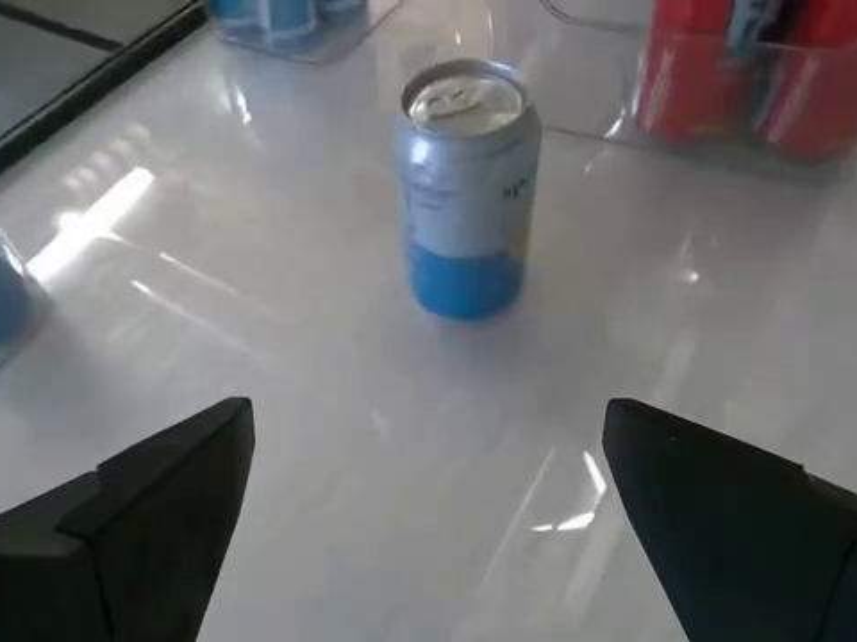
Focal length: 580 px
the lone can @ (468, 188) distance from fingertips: 166 millimeters
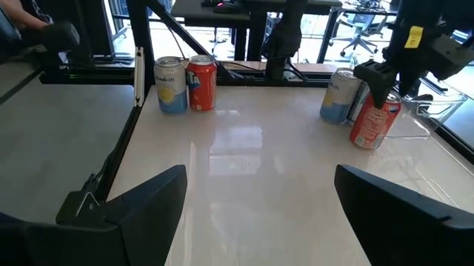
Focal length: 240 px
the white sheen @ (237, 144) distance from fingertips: 402 millimeters
